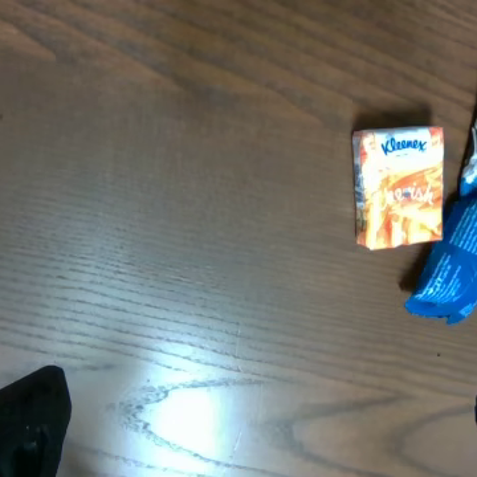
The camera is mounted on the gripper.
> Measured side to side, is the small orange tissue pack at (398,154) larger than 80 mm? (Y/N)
N
